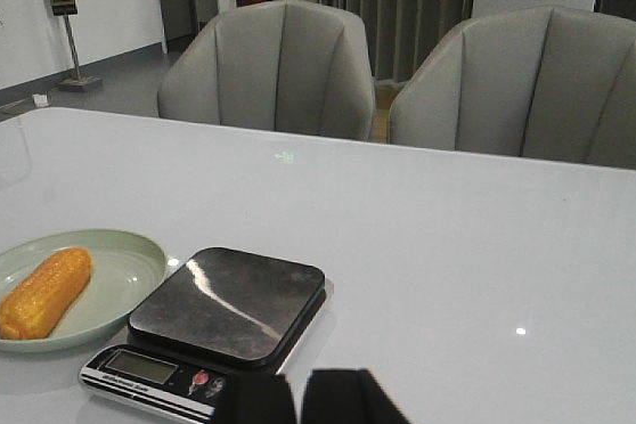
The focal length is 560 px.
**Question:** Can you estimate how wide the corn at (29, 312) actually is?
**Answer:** about 4.6 cm

